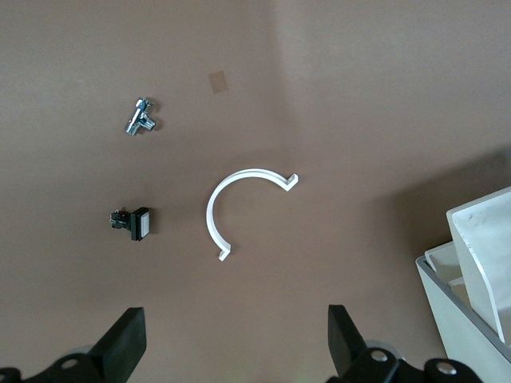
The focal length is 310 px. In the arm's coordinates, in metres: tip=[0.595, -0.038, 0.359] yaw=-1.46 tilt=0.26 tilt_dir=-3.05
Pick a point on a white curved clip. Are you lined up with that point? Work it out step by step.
White curved clip: at (259, 173)
Where the gripper would land: (252, 158)
Offset right in the image: about 0.013 m
Offset up in the image: about -0.022 m
Image right, in the arm's axes = (cos(yaw), sin(yaw)) = (cos(-1.46), sin(-1.46)) = (0.111, -0.994)
Image up, in the arm's axes = (-sin(yaw), cos(yaw)) = (0.994, 0.111)
Move = offset right * image right + offset up * image up = 0.013 * (0.111, -0.994) + (-0.022) * (0.994, 0.111) = (-0.020, -0.015) m
Goal = tip + move = (0.595, -0.038) + (-0.020, -0.015) = (0.575, -0.053) m
Distance to move = sqrt((-0.020)^2 + (-0.015)^2) = 0.025 m
Lined up (within 0.02 m)? 0.025 >= 0.02, so no
